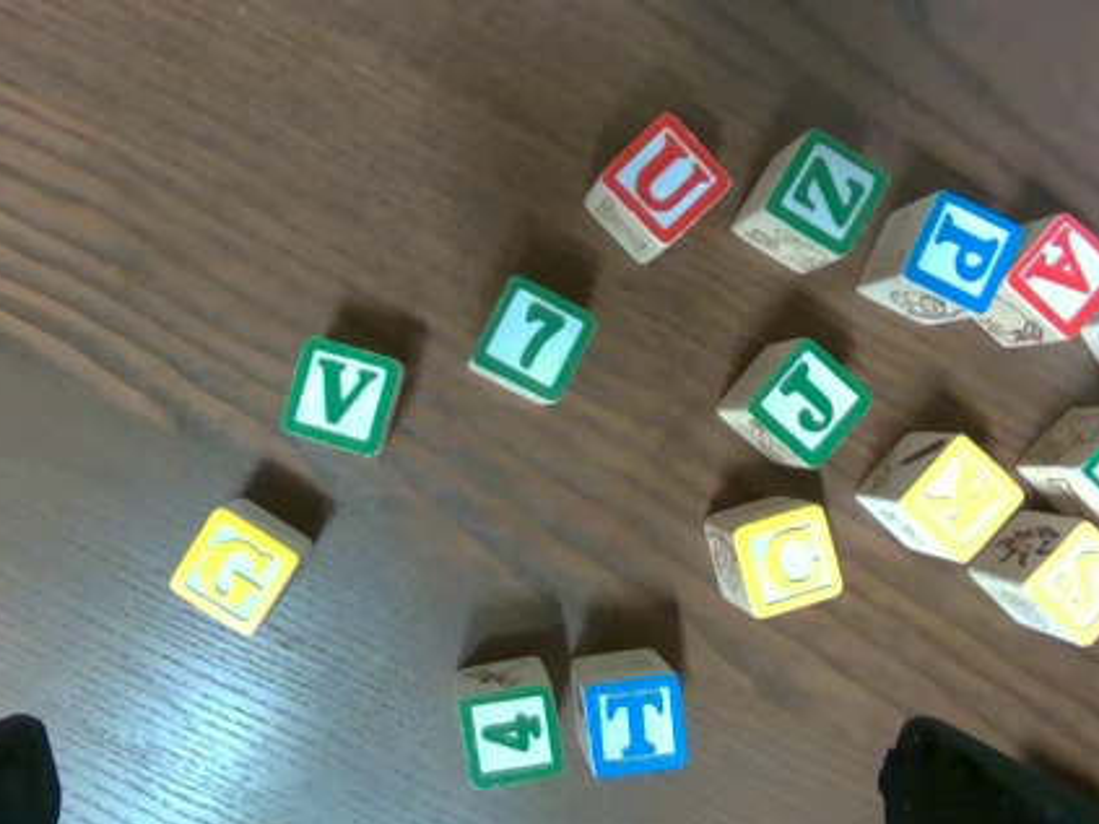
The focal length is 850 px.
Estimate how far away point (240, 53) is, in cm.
27.7
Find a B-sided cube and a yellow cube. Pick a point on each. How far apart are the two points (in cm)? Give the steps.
B-sided cube: pixel (1056, 573), depth ≈ 26.4 cm
Yellow cube: pixel (245, 554), depth ≈ 25.6 cm
Offset across the image ≈ 25.3 cm
Depth offset = 26.4 - 25.6 = 0.8 cm
Straight-line distance = √(offset across the image² + depth offset²) = √(25.3² + 0.8²) = 25.3 cm
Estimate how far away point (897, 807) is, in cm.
9.2
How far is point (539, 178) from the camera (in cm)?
28.3
